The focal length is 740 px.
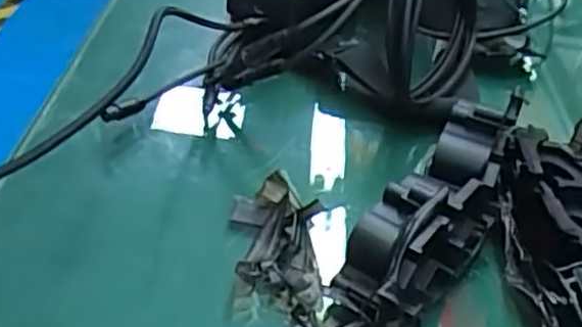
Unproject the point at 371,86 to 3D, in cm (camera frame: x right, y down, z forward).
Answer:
(6.1, -5.9, 56.1)

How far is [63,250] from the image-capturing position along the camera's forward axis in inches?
15.71

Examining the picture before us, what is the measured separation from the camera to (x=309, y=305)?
370 mm

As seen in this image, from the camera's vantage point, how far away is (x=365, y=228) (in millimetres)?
386

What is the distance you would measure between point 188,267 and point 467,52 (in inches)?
12.63

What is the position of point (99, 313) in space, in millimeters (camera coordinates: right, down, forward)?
(-96, 75, 374)

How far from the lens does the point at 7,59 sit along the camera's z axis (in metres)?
1.964

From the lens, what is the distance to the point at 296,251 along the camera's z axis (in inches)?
15.81

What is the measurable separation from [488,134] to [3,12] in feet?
6.048

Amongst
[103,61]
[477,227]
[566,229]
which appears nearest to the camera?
[566,229]

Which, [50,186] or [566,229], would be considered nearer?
[566,229]

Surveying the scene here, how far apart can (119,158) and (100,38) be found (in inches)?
6.29

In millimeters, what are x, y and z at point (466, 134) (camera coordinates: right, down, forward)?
(111, -18, 463)

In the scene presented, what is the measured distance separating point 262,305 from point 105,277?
0.084 meters

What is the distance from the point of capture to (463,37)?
0.605 meters

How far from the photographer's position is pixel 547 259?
374 millimetres

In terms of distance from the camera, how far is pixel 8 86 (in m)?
1.939

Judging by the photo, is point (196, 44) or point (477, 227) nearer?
point (477, 227)

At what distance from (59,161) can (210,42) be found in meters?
0.178

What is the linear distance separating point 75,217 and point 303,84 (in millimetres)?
219

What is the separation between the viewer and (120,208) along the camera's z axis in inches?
17.10

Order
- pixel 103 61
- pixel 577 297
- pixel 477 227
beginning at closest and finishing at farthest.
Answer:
pixel 577 297
pixel 477 227
pixel 103 61
